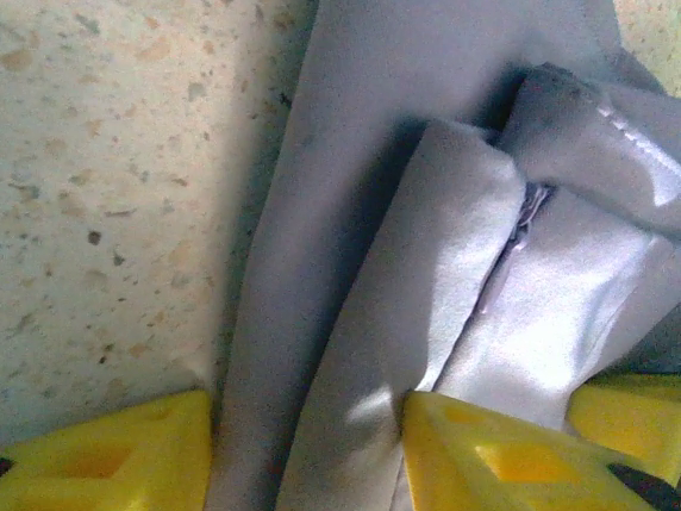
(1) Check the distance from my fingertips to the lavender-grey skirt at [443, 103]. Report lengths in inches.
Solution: 2.6 in.
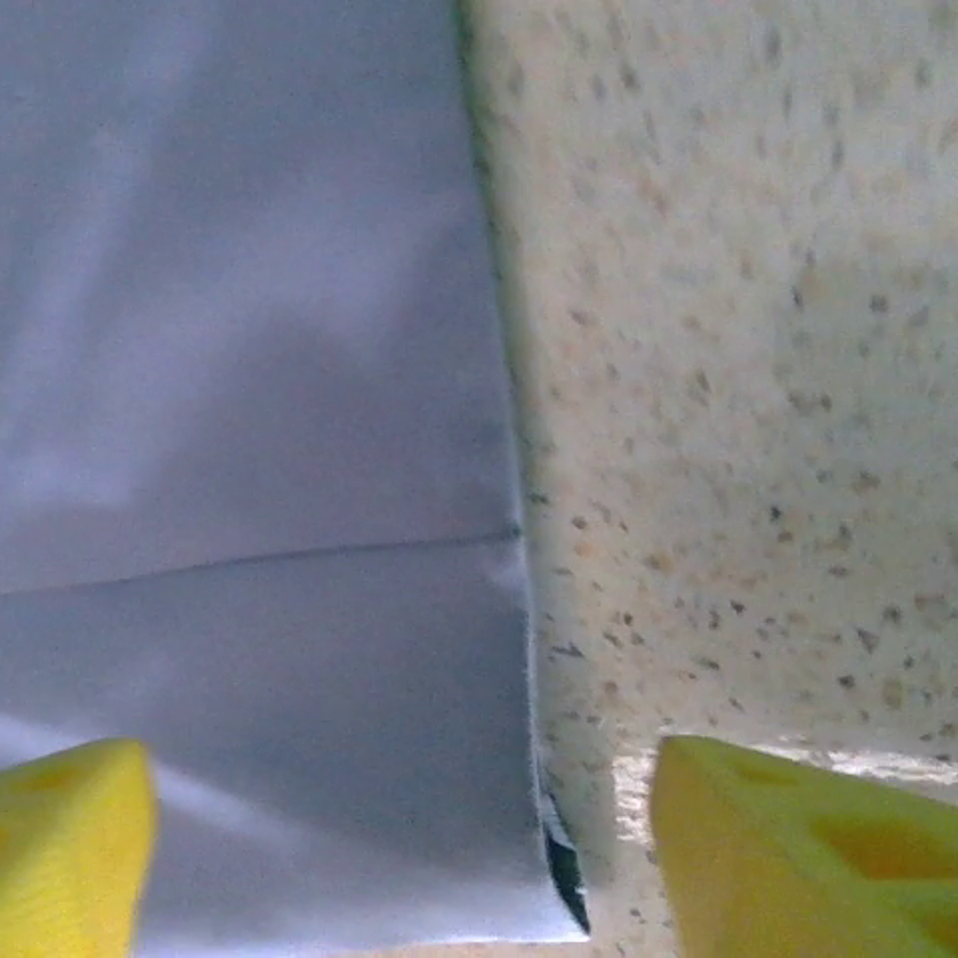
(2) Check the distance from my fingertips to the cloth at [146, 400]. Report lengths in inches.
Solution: 4.4 in.
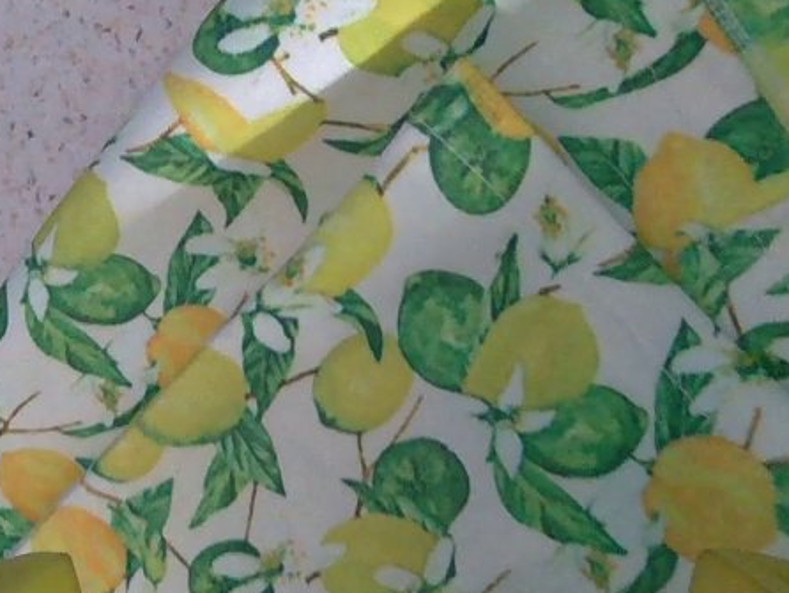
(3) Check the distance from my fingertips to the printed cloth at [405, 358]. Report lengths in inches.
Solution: 2.1 in.
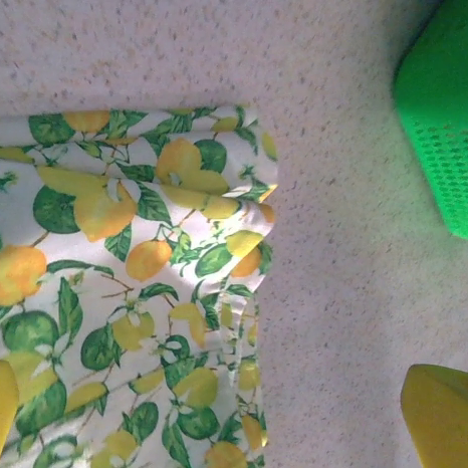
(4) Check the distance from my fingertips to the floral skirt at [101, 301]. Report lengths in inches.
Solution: 3.3 in.
